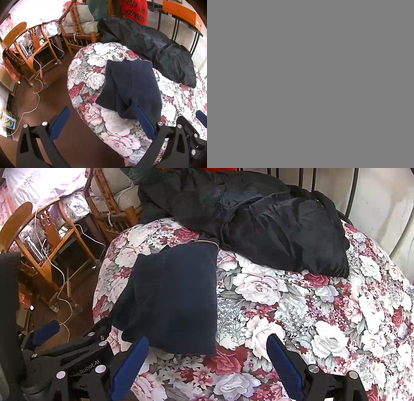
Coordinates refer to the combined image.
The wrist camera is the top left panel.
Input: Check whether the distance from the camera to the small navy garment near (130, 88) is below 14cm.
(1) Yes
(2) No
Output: (2) No
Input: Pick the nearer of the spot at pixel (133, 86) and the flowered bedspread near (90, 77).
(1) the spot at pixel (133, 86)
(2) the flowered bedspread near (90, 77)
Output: (1) the spot at pixel (133, 86)
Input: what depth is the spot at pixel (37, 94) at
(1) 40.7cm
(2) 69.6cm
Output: (2) 69.6cm
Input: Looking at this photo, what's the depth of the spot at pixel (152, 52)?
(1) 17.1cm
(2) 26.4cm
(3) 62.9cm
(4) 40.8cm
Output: (2) 26.4cm
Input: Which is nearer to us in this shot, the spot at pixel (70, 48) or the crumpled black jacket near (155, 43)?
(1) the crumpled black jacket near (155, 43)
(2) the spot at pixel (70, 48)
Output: (1) the crumpled black jacket near (155, 43)
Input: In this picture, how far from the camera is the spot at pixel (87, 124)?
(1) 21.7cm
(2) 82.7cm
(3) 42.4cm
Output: (1) 21.7cm
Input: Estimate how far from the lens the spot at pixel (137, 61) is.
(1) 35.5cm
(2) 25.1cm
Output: (2) 25.1cm
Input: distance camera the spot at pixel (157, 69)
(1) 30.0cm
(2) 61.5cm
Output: (1) 30.0cm
